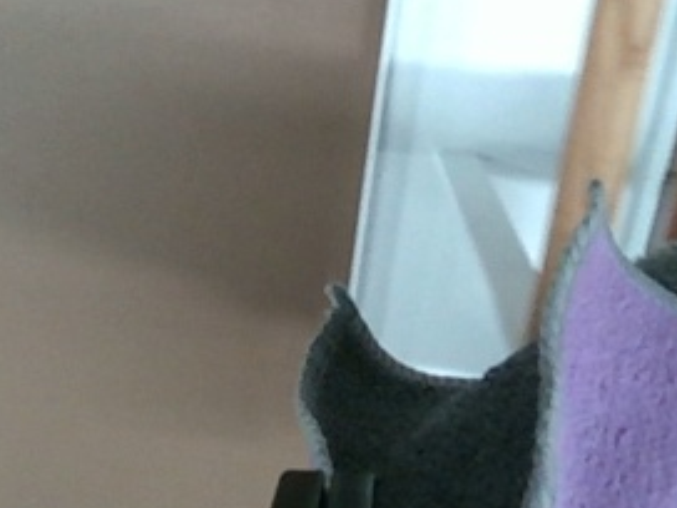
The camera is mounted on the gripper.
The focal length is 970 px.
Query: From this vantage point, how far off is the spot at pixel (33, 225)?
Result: It's 0.350 m away.
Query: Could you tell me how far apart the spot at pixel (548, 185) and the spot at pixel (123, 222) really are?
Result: Roughly 0.154 m in a straight line.
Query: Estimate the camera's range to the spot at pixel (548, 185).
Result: Around 0.346 m.
